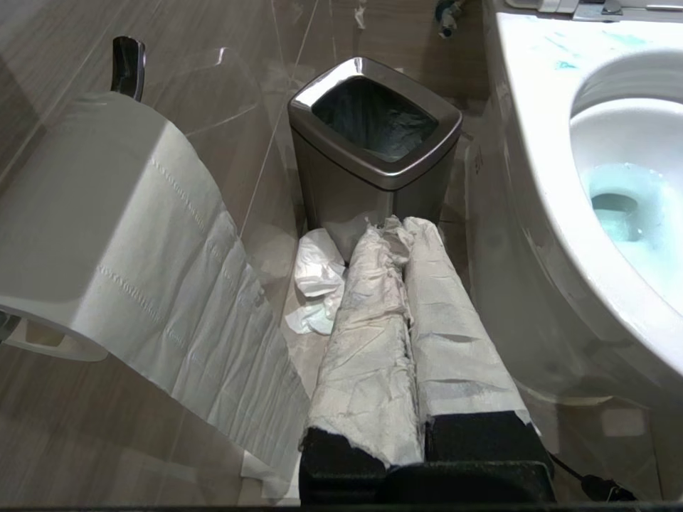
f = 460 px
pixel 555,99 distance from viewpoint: 50.3 cm.
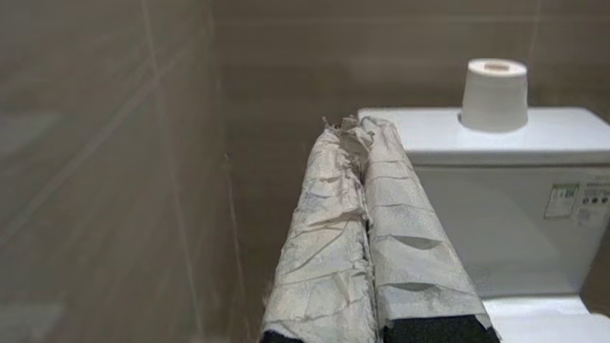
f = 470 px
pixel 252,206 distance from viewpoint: 113.4 cm.
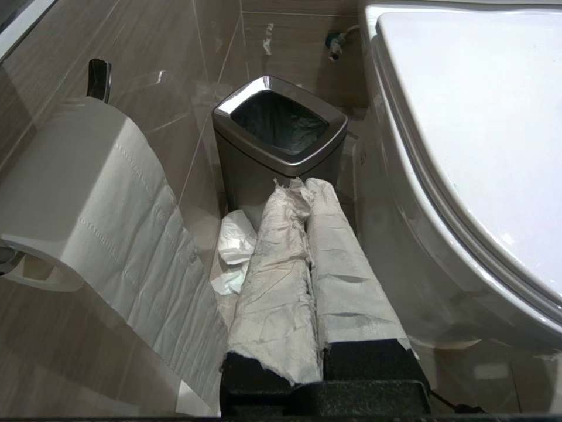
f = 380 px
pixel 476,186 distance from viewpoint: 41.8 cm.
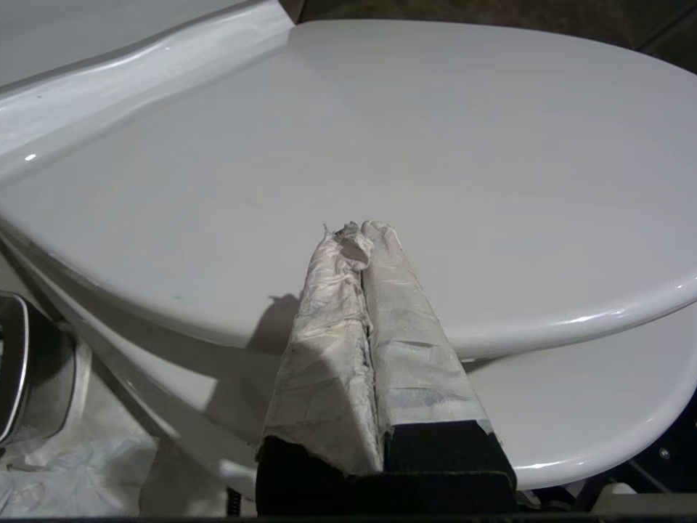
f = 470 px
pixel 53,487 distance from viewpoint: 71.8 cm.
